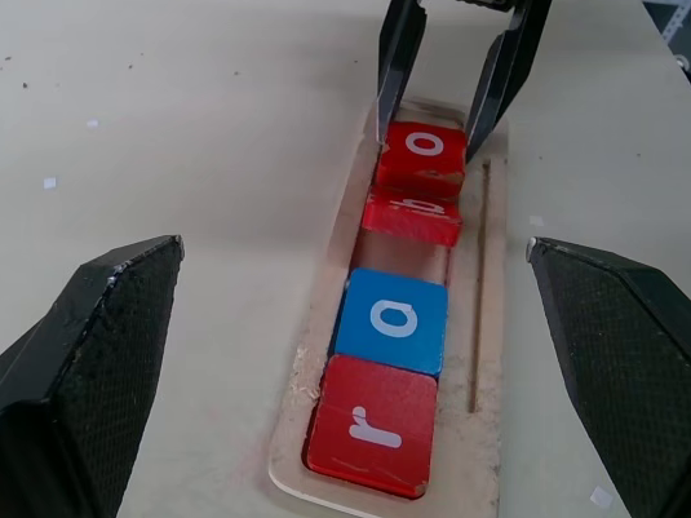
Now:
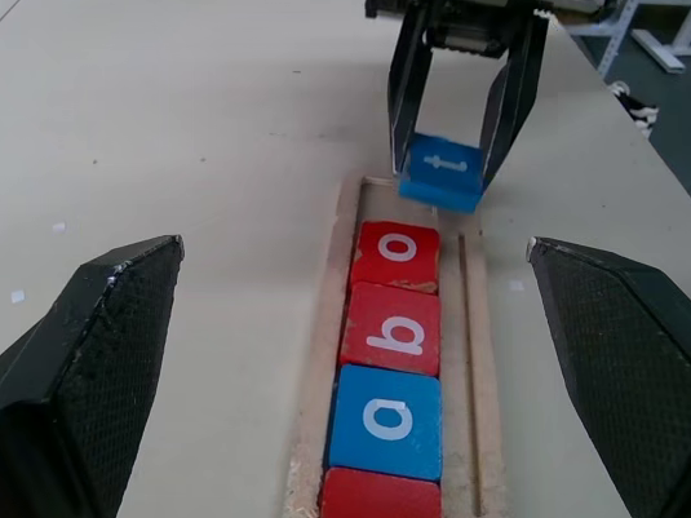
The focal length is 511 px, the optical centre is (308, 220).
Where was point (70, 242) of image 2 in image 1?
[104, 140]
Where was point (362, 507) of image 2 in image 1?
[361, 391]
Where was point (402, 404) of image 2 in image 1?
[408, 307]
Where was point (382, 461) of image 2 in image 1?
[385, 354]
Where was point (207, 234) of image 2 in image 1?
[235, 143]
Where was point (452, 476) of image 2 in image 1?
[451, 375]
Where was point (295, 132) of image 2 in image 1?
[330, 56]
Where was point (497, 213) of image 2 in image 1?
[526, 148]
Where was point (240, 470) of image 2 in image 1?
[250, 352]
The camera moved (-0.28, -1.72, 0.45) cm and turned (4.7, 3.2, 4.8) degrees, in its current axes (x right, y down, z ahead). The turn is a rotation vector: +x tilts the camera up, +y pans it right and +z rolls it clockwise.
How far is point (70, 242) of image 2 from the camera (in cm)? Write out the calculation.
Same point in image 1: (104, 140)
Lens distortion: small
Without the rotation = (104, 140) rotated by (-4.7, -3.2, -4.8) degrees = (68, 200)
Parallax in y = 200 - 242 = -42 px
Pixels from centre = 200 - 220 = -20 px
Depth = (focal length * move down - pixels from centre * move ahead) / parallax = (511 * (-1.72) - (-20) * 0.45) / (-42) = (-878.92 - (-9)) / (-42) = -869.92 / (-42) = 20.7 cm
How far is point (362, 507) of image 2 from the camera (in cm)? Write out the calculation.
Same point in image 1: (361, 391)
Lens distortion: small
Without the rotation = (361, 391) rotated by (-4.7, -3.2, -4.8) degrees = (350, 434)
Parallax in y = 434 - 507 = -73 px
Pixels from centre = 434 - 220 = 214 px
Depth = (focal length * move down - pixels from centre * move ahead) / parallax = (511 * (-1.72) - 214 * 0.45) / (-73) = (-878.92 - 96.3) / (-73) = -975.22 / (-73) = 13.4 cm
